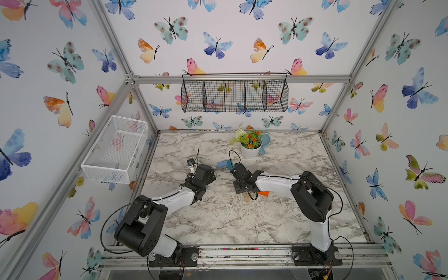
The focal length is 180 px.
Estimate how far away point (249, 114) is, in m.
1.186
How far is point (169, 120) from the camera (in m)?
1.202
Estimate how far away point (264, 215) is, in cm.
87.3
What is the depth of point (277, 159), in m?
1.094
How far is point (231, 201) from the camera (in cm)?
92.1
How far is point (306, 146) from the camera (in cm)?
115.7
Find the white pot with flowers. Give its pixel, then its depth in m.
(251, 141), 0.989 m
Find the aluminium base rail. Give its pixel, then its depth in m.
(219, 254), 0.771 m
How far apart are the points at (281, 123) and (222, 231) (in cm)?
80.2
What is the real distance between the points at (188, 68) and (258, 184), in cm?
70.7
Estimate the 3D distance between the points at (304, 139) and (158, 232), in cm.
104.5
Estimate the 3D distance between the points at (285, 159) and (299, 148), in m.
0.139
